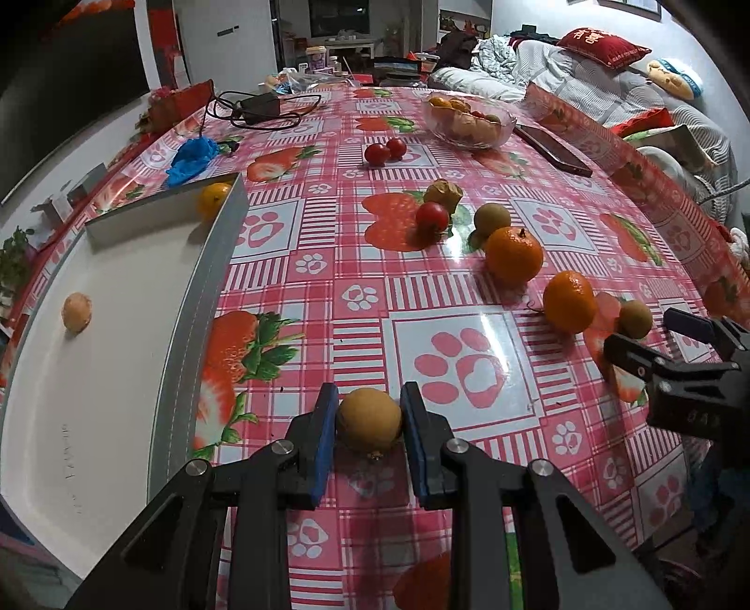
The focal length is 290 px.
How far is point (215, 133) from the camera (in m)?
0.382
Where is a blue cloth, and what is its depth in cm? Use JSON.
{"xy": [193, 155], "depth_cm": 28.5}
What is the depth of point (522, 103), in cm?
47.6
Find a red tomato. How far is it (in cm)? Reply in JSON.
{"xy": [376, 153], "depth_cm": 24.1}
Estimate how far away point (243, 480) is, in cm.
6.0
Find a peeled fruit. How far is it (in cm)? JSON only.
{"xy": [368, 418], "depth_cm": 9.6}
